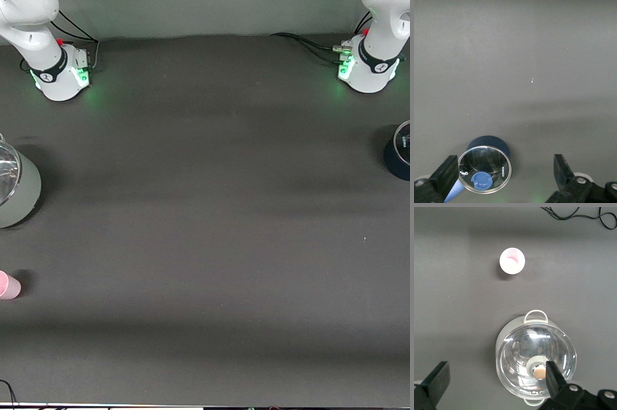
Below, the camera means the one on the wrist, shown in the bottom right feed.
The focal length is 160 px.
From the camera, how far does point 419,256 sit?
53.9 centimetres

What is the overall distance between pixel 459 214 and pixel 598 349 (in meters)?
0.70

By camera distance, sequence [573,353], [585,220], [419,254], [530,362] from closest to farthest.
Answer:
[530,362] < [573,353] < [419,254] < [585,220]

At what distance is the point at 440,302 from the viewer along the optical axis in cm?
56.6

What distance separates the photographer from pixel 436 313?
569mm

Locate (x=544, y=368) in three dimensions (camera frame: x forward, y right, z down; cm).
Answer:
(43.2, 7.5, 15.8)

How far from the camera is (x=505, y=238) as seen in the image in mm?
561

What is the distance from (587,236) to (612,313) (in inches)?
11.68

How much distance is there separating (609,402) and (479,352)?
0.55 metres

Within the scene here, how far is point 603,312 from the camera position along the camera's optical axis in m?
0.63

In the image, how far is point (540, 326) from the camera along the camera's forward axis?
1.600ft

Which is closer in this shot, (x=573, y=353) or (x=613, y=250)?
(x=573, y=353)

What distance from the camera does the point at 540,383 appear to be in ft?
1.67

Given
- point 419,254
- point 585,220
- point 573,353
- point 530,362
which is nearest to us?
point 530,362

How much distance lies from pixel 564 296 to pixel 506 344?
0.911ft

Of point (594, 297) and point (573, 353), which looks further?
point (594, 297)

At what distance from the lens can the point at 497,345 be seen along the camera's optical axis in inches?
20.44

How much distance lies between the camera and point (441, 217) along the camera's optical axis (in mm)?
531

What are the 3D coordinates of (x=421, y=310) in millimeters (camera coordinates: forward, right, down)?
(562, -336, 8)

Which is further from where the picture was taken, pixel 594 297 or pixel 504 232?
pixel 594 297

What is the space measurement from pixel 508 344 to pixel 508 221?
41.8cm

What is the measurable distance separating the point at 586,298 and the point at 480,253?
41.3cm

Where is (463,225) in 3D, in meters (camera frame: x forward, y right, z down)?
(0.542, -0.176, -0.282)
